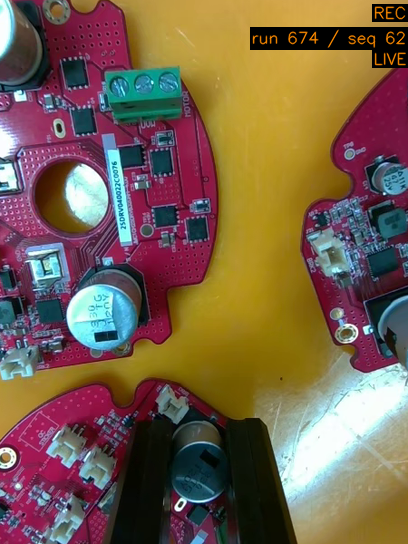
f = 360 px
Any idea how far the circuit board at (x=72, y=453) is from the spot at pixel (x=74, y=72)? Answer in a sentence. The distance separating the circuit board at (x=72, y=453) and the spot at pixel (x=74, y=72) is roughly 10.2 cm.
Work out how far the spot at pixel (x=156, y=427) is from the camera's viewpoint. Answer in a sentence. The range from the camera to the spot at pixel (x=156, y=427) is 9.9 cm.
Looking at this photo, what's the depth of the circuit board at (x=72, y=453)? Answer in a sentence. The circuit board at (x=72, y=453) lies at roughly 10.4 cm from the camera.
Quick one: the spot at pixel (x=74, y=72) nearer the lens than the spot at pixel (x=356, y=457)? Yes.
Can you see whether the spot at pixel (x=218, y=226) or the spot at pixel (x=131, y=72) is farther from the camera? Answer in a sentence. Between the spot at pixel (x=131, y=72) and the spot at pixel (x=218, y=226), the one that lies farther from the camera is the spot at pixel (x=218, y=226).
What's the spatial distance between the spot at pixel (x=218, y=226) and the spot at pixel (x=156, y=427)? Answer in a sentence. As the crow flies, the spot at pixel (x=218, y=226) to the spot at pixel (x=156, y=427) is 5.8 cm.
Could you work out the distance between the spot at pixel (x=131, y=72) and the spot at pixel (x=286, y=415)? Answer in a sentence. Between the spot at pixel (x=131, y=72) and the spot at pixel (x=286, y=415), the distance is 10.2 cm.
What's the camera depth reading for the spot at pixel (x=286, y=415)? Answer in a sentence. The camera is separated from the spot at pixel (x=286, y=415) by 11.0 cm.
